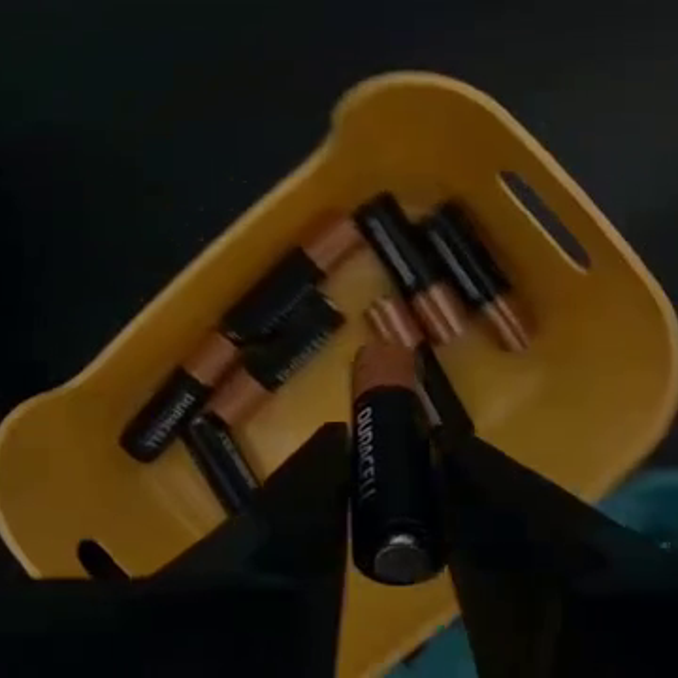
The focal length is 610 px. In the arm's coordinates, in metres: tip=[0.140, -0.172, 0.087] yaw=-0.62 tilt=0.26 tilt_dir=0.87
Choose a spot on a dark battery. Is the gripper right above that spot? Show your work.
Dark battery: at (392, 479)
Where the gripper would land: (384, 450)
Error right in the image ≈ -0.001 m
Error up in the image ≈ 0.002 m
Image right, in the arm's axes = (cos(yaw), sin(yaw)) = (cos(-0.62), sin(-0.62)) = (0.814, -0.581)
Image up, in the arm's axes = (-sin(yaw), cos(yaw)) = (0.581, 0.814)
Move = error right · image right + error up · image up = -0.001 · (0.814, -0.581) + 0.002 · (0.581, 0.814) = (0.000, 0.002) m
Target = tip + move = (0.140, -0.172) + (0.000, 0.002) = (0.140, -0.170) m
Distance to move = √(0.000² + 0.002²) = 0.002 m
Lined up (within 0.02 m)? 0.002 < 0.02, so yes
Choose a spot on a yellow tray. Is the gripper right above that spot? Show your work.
Yellow tray: at (579, 394)
Where the gripper would land: (384, 450)
Error right in the image ≈ 0.062 m
Error up in the image ≈ -0.001 m
Image right, in the arm's axes = (cos(yaw), sin(yaw)) = (cos(-0.62), sin(-0.62)) = (0.814, -0.581)
Image up, in the arm's axes = (-sin(yaw), cos(yaw)) = (0.581, 0.814)
Move = error right · image right + error up · image up = 0.062 · (0.814, -0.581) + (-0.001) · (0.581, 0.814) = (0.050, -0.037) m
Target = tip + move = (0.140, -0.172) + (0.050, -0.037) = (0.190, -0.209) m
Distance to move = √(0.050² + (-0.037)²) = 0.062 m
Lined up (within 0.02 m)? 0.062 ≥ 0.02, so no
